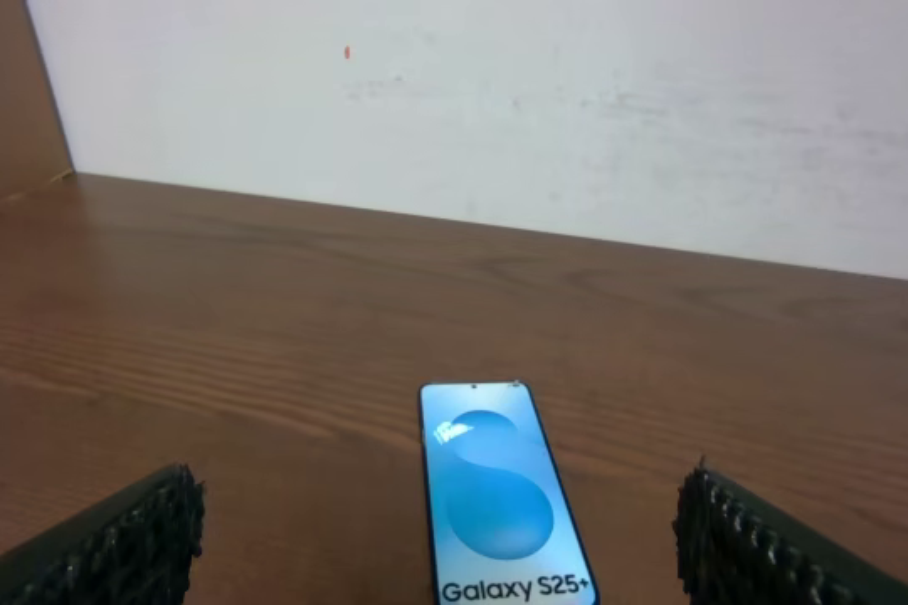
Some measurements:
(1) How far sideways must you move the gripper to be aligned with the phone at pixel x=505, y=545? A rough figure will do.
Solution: Right: 3 cm
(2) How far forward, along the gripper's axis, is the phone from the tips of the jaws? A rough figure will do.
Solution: About 12 cm
